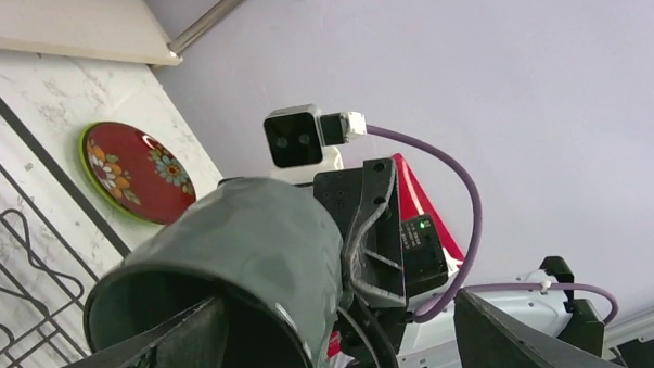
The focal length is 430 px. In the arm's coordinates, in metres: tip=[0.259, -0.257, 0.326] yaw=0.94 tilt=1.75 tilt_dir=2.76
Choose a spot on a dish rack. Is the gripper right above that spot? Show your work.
Dish rack: at (38, 300)
Going straight down, the gripper lands at: (316, 314)
Error right in the image ~ -0.043 m
Error up in the image ~ 0.177 m
Image right, in the arm's axes = (cos(yaw), sin(yaw)) = (cos(0.94), sin(0.94)) = (0.590, 0.808)
Image up, in the arm's axes = (-sin(yaw), cos(yaw)) = (-0.808, 0.590)
Move = error right * image right + error up * image up = -0.043 * (0.590, 0.808) + 0.177 * (-0.808, 0.590) = (-0.168, 0.070) m
New position = tip + move = (0.259, -0.257) + (-0.168, 0.070) = (0.091, -0.187) m
Length of the move = sqrt((-0.168)**2 + 0.070**2) = 0.182 m
Lined up (within 0.02 m)? 0.182 >= 0.02, so no
